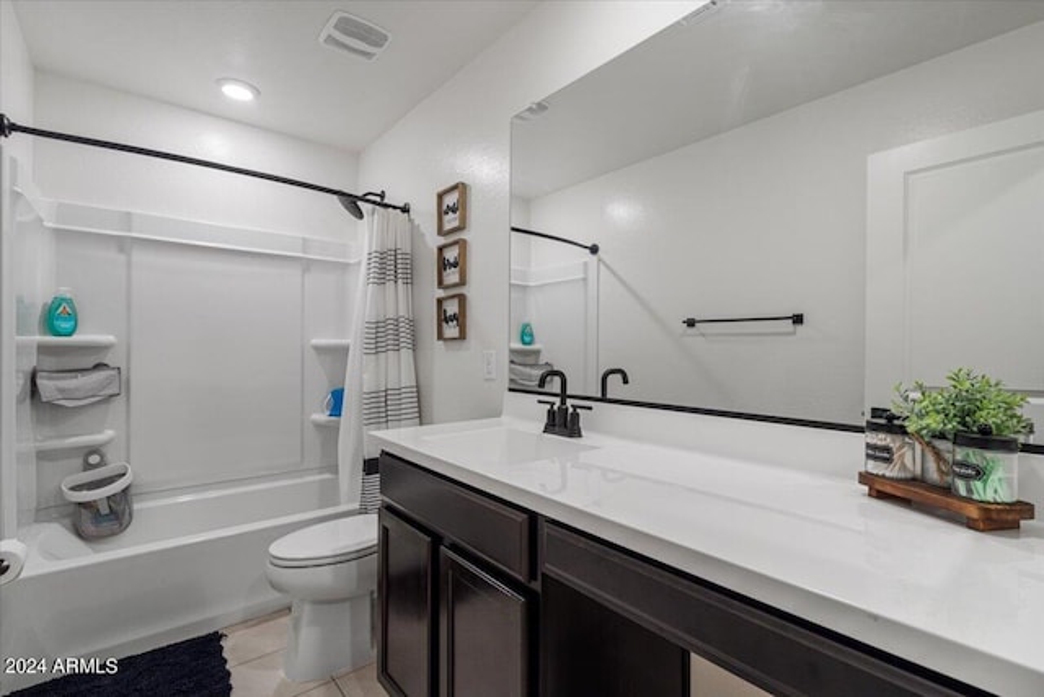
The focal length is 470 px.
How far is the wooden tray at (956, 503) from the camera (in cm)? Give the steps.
Edges: (859, 482), (1035, 516)
True size ≈ 27.9 cm
Size in the image = sqrt((1035 - 859)^2 + (516 - 482)^2) = 179 px
Depth = focal length * true size / size in the image = 470 * 27.9 / 179 = 73.3 cm
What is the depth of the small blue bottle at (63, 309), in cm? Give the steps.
Edges: (61, 287), (61, 337)
True size ≈ 23.3 cm
Size in the image = 337 - 287 = 50 px
Depth = focal length * true size / size in the image = 470 * 23.3 / 50 = 219.0 cm
